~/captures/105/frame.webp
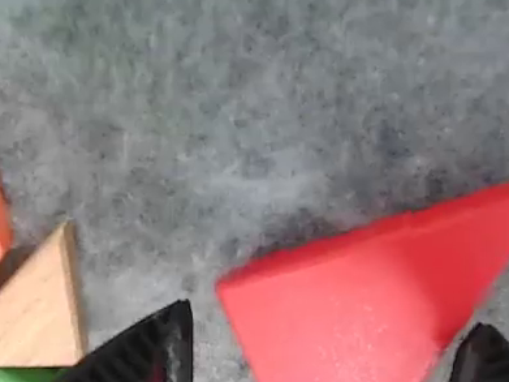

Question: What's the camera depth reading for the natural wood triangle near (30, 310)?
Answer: 12.9 cm.

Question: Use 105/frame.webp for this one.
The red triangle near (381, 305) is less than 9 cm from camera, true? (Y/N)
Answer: N.

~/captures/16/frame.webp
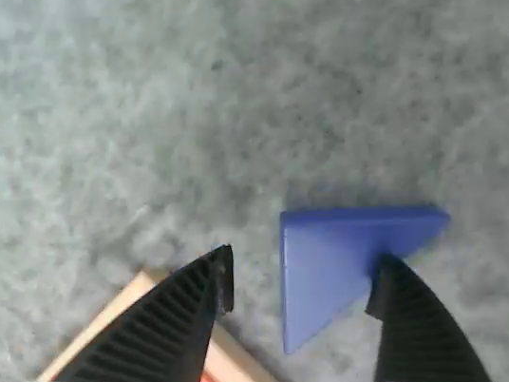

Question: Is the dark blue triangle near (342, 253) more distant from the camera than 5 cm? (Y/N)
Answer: Y.

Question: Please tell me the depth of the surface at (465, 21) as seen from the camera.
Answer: 9.9 cm.

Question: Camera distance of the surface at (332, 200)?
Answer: 11.9 cm.

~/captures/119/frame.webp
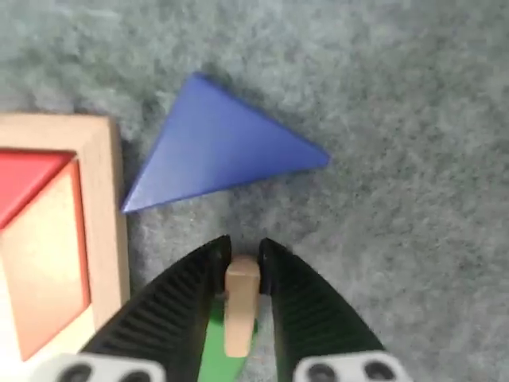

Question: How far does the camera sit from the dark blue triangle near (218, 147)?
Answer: 11.3 cm.

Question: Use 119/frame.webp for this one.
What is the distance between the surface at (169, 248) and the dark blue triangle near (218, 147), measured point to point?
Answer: 4.1 cm.

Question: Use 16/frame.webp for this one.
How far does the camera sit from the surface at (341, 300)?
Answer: 11.8 cm.

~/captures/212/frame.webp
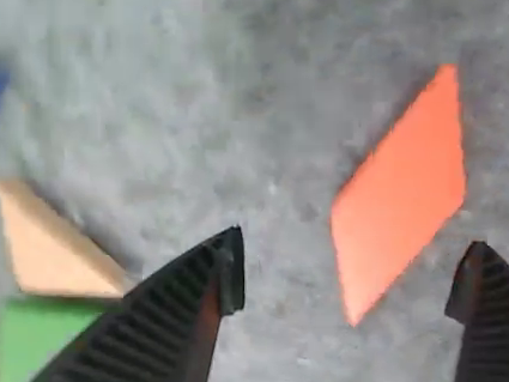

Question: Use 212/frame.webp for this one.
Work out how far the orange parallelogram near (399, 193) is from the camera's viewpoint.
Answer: 14.6 cm.

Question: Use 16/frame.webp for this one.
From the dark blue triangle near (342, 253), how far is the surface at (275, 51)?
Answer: 5.5 cm.

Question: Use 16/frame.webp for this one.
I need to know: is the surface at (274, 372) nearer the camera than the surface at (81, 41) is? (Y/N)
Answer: N.

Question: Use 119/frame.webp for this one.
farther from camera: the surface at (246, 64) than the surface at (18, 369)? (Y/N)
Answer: N.

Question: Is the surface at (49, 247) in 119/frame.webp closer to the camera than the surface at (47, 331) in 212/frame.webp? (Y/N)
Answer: Y.

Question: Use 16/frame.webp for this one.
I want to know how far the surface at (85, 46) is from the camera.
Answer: 11.8 cm.

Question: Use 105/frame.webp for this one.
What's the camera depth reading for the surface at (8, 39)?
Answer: 11.0 cm.

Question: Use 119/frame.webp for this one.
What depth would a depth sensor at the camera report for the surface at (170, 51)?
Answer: 10.7 cm.

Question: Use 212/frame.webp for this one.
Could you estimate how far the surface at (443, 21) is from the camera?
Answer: 13.2 cm.

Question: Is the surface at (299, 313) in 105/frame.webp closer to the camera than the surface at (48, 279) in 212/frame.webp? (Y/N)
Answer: Y.

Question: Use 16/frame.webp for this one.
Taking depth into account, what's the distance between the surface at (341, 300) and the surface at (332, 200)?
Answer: 2.7 cm.

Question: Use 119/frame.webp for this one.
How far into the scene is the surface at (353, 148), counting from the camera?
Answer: 11.6 cm.

